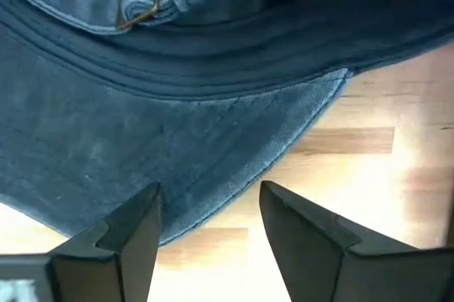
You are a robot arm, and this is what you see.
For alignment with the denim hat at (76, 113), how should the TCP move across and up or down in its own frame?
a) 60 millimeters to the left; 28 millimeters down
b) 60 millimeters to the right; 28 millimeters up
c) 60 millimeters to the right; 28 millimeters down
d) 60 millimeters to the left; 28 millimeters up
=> d
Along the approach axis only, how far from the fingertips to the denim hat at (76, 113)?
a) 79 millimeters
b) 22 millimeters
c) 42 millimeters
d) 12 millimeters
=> b
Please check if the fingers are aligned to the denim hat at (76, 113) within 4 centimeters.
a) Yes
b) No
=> b
